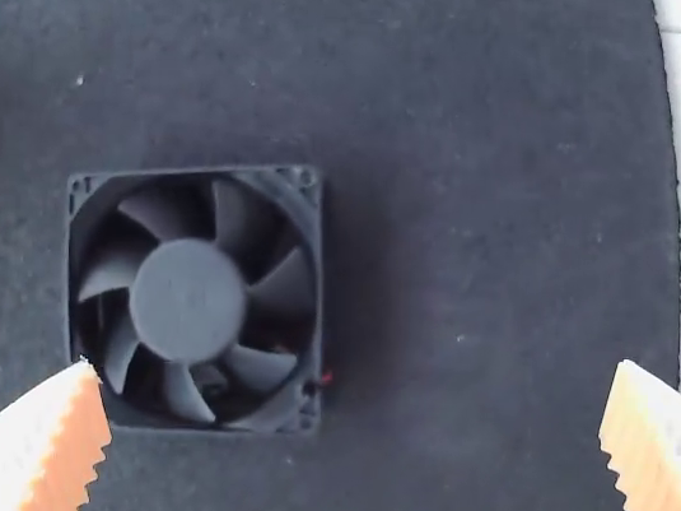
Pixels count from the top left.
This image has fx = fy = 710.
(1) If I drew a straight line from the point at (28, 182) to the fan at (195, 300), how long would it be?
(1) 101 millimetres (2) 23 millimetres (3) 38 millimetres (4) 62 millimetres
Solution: 1
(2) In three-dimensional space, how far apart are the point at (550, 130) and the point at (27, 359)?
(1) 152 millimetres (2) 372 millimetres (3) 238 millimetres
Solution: 3
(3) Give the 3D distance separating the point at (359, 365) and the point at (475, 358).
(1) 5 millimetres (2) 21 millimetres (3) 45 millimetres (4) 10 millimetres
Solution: 3
